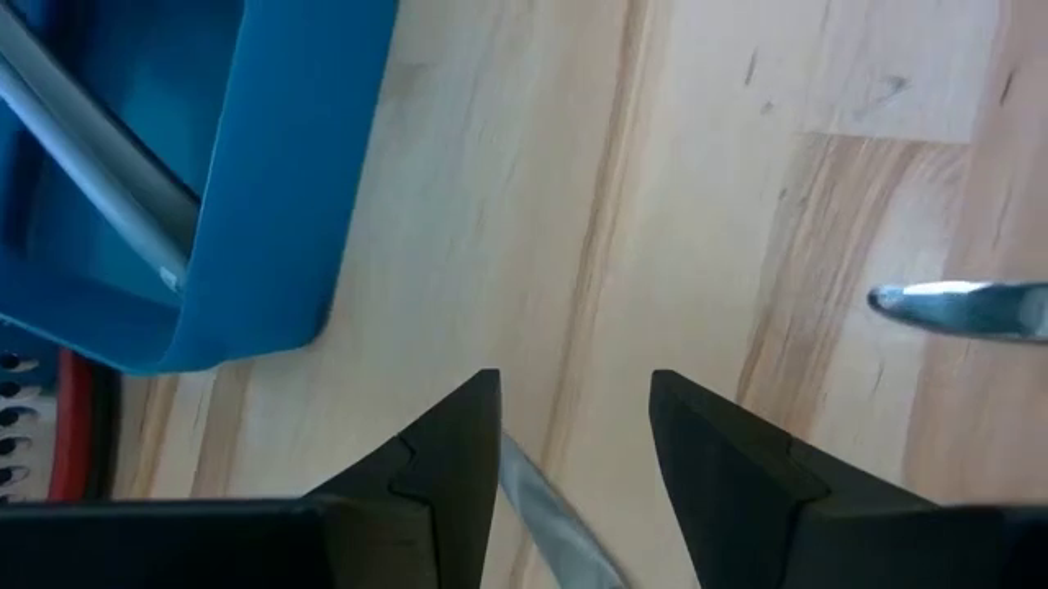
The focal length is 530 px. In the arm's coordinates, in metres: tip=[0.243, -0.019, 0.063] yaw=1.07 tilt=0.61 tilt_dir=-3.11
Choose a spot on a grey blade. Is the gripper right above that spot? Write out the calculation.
Grey blade: pixel (580, 563)
Where the gripper would land: (630, 390)
Error right in the picture ≈ -0.018 m
Error up in the picture ≈ -0.057 m
Picture right, in the arm's axes = (cos(yaw), sin(yaw)) = (cos(1.07), sin(1.07)) = (0.480, 0.877)
Picture up, in the arm's axes = (-sin(yaw), cos(yaw)) = (-0.877, 0.480)
Move = error right × picture right + error up × picture up = -0.018 × (0.480, 0.877) + (-0.057) × (-0.877, 0.480) = (0.041, -0.043) m
Target = tip + move = (0.243, -0.019) + (0.041, -0.043) = (0.284, -0.062) m
Distance to move = √(0.041² + (-0.043)²) = 0.059 m
Lined up (within 0.02 m)? 0.059 ≥ 0.02, so no
